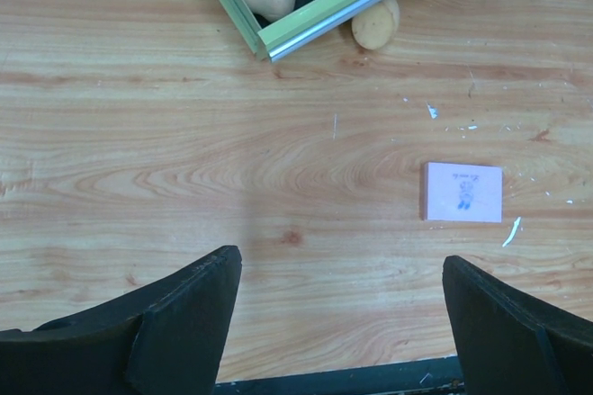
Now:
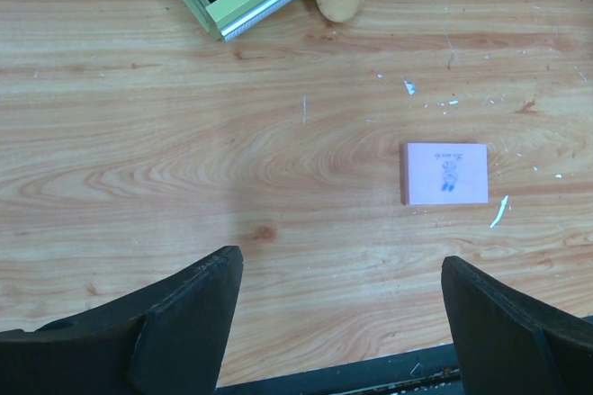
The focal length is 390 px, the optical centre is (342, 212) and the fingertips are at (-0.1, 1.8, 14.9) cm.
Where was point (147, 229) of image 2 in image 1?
[184, 228]
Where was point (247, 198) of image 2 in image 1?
[278, 204]
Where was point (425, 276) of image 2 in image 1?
[438, 289]
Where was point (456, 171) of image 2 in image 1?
[472, 191]
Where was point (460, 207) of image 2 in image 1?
[475, 225]
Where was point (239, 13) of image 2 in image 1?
[286, 38]
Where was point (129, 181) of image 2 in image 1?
[172, 182]
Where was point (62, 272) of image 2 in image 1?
[106, 261]
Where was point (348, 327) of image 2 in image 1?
[364, 332]
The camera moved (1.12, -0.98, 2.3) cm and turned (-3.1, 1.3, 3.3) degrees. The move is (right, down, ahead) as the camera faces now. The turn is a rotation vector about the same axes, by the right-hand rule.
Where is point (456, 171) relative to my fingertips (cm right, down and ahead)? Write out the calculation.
Match in image 1: (472, 191)
Lens distortion: small
Corrected for the turn = (472, 191) rotated by (3.1, -1.3, -3.3) degrees = (461, 163)
Shift in y = 163 − 171 = -8 px, too small to triangulate
Depth ≈ 33.0 cm
Right of the camera = (x − centre x) × depth ÷ focal length = (456 − 342) × 33.0 ÷ 390 = 9.6 cm
Down from the camera = (y − centre y) × depth ÷ focal length = (171 − 212) × 33.0 ÷ 390 = -3.5 cm
Offset = (right, down, depth) − fingertips = (9.6, -3.5, 33.0) − (-0.1, 1.8, 14.9) = (9.7, -5.3, 18.1) cm
Would closing now pinch that exact spot? no
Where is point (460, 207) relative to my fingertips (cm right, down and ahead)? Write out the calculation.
Match in image 1: (475, 225)
Lens distortion: small
Corrected for the turn = (475, 225) rotated by (3.1, -1.3, -3.3) degrees = (465, 197)
Shift in y = 197 − 207 = -10 px
Pixels from centre = 197 − 212 = -15 px
Depth = (focal length × move down − pixels from centre × move ahead) ÷ shift = (390 × (-0.98) − (-15) × 2.3) ÷ (-10) = (-382.2 − (-34.5)) ÷ (-10) = -347.7 ÷ (-10) = 34.8 cm
Right of the camera = (x − centre x) × depth ÷ focal length = (460 − 342) × 34.8 ÷ 390 = 10.5 cm
Down from the camera = (y − centre y) × depth ÷ focal length = (207 − 212) × 34.8 ÷ 390 = -0.4 cm
Offset = (right, down, depth) − fingertips = (10.5, -0.4, 34.8) − (-0.1, 1.8, 14.9) = (10.6, -2.2, 19.9) cm
Would closing now pinch that exact spot? no
